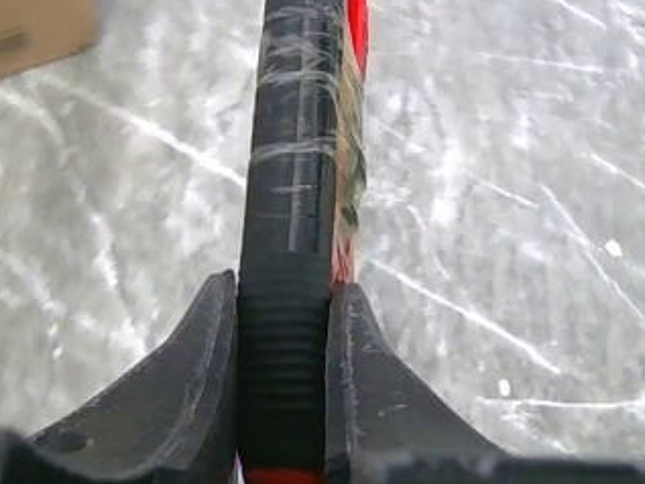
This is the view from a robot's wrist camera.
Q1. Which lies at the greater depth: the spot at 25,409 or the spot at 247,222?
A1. the spot at 25,409

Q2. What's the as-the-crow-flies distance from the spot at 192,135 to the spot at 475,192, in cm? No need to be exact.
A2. 16 cm

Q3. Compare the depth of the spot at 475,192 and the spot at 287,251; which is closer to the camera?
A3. the spot at 287,251

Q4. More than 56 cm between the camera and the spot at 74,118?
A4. nope

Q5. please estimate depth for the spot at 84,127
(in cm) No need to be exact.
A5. 43 cm

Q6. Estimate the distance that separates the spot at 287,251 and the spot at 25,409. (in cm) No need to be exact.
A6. 29 cm

